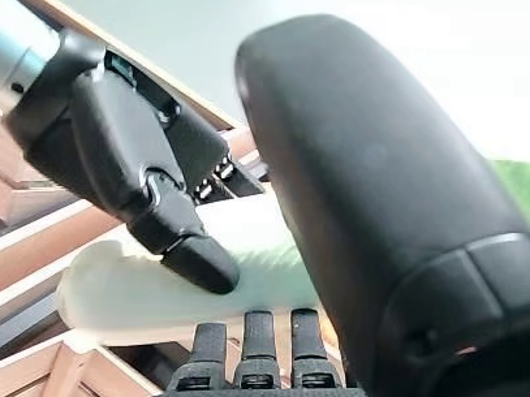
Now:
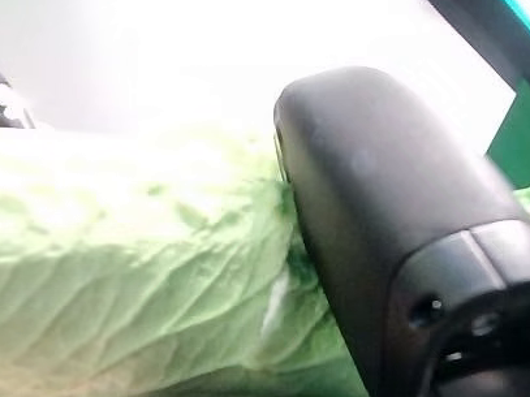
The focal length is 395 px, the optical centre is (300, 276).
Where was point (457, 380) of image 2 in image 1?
on the gripper
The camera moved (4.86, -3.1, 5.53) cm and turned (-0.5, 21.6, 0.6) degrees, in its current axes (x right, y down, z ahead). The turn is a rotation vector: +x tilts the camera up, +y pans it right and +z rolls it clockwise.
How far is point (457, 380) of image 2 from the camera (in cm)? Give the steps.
Same point in image 1: it moves with the camera, so can't triangulate
Estimated depth ~ 6.0 cm
